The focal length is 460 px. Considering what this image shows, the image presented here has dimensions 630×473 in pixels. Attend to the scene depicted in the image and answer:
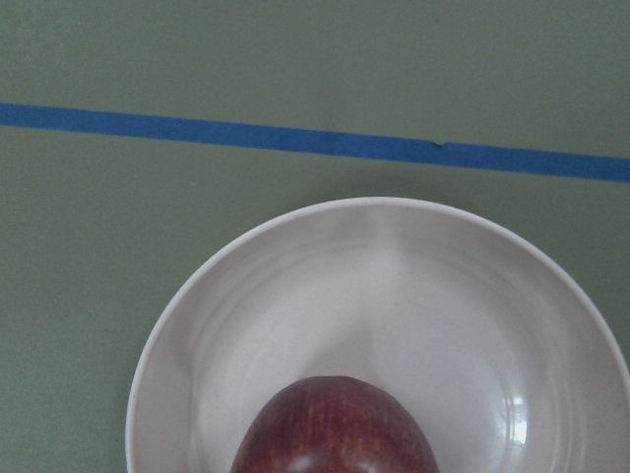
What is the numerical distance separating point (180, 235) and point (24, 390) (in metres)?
0.11

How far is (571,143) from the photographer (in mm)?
195

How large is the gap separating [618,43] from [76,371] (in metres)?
0.28

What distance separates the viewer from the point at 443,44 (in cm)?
19.4

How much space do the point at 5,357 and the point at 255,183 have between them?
14.5 centimetres

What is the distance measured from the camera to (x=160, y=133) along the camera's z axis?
0.663 ft

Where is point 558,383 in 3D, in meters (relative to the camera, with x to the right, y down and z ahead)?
(0.101, 0.060, 0.189)

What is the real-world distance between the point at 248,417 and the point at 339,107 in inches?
5.56

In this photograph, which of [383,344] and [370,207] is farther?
[383,344]

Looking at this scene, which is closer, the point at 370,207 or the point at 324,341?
the point at 370,207

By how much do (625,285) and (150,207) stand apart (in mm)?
212

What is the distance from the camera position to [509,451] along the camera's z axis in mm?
194

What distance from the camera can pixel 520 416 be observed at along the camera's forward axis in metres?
0.19

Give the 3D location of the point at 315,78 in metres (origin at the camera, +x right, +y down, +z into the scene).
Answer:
(0.000, -0.069, 0.197)

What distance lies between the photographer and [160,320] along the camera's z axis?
0.18 m

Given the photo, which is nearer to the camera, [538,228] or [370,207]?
[370,207]

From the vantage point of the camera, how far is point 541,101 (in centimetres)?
19.4

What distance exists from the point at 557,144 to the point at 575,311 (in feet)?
0.23

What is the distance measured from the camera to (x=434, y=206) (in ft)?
0.57

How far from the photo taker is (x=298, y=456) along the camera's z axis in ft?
0.53

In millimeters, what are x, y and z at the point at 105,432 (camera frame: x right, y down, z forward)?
(-99, 91, 215)
